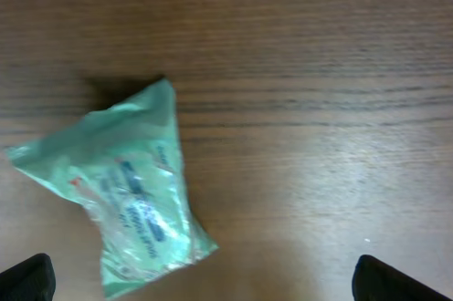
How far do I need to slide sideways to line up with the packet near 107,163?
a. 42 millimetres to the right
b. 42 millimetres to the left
b
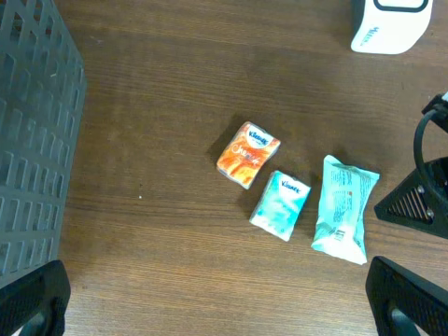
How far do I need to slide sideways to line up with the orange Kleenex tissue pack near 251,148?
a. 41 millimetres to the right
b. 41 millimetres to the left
a
